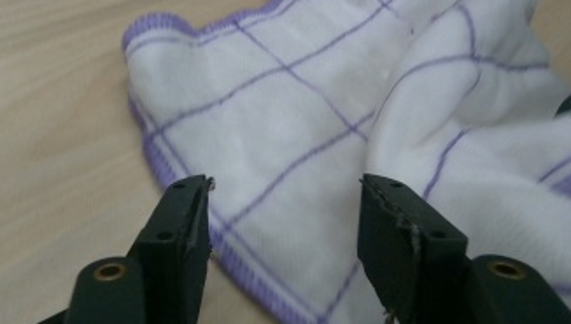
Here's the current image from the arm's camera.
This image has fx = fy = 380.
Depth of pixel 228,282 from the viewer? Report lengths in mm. Approx. 124 millimetres.
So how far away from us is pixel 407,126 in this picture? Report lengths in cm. Approx. 15.3 centimetres.
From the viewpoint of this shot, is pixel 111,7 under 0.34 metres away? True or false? True.
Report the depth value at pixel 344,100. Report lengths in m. Approx. 0.189 metres.
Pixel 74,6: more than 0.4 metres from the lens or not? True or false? False.
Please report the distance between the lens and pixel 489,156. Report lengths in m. Approx. 0.149 metres.
